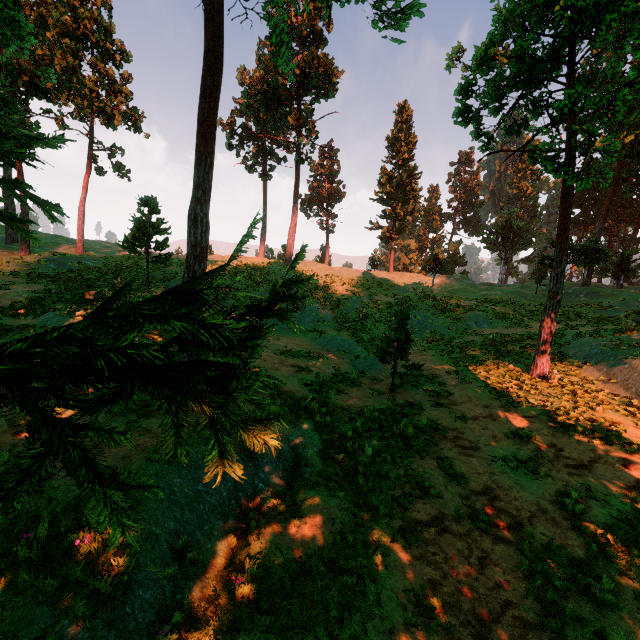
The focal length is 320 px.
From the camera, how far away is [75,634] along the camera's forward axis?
3.84 meters

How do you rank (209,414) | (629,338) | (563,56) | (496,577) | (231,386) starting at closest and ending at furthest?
1. (209,414)
2. (231,386)
3. (496,577)
4. (563,56)
5. (629,338)

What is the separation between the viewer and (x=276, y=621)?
4641 mm

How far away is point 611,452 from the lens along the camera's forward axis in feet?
33.8

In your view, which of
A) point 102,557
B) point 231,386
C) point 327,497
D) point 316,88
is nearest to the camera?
point 231,386

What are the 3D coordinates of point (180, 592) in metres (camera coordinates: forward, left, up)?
(4.71, 2.05, -4.01)

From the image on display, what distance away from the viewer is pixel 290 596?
501 centimetres

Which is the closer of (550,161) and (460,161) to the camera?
(550,161)

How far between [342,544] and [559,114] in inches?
659

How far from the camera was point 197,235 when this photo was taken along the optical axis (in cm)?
810

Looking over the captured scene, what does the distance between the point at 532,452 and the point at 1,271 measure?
34371 mm

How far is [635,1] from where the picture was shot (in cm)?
1084

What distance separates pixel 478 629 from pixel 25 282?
100.0ft

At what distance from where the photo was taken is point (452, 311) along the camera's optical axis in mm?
26391

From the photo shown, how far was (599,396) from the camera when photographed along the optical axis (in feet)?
44.7

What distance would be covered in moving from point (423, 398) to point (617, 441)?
20.6ft

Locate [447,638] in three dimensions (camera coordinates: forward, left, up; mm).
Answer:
(4629, -1844, -4607)

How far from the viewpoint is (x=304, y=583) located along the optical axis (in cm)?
518

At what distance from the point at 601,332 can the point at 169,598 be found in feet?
77.3

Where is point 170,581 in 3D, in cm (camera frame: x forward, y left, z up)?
(471, 220, -385)

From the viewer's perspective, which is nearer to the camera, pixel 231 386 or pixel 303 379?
pixel 231 386

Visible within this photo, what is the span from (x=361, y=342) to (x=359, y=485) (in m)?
12.1

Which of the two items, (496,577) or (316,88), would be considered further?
(316,88)
